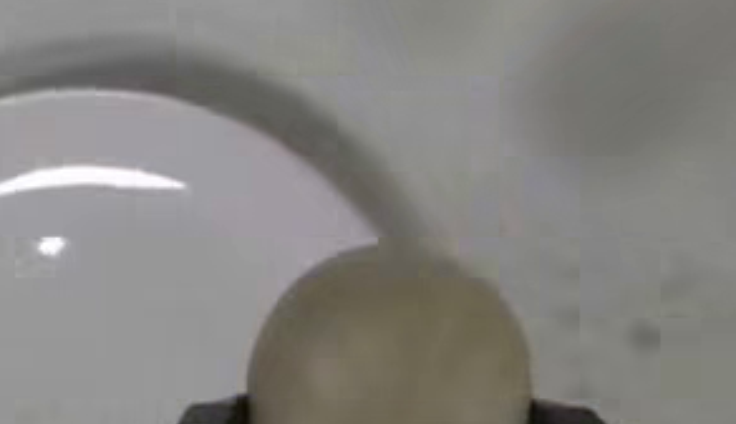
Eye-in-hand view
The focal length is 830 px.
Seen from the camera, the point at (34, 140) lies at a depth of thirty-six centimetres.
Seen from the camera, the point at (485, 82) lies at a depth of forty-one centimetres.
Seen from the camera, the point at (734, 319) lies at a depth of forty-four centimetres.
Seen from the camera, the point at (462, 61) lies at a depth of forty-one centimetres.
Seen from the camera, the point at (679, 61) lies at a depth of forty-two centimetres.
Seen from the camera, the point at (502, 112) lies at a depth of forty-one centimetres.
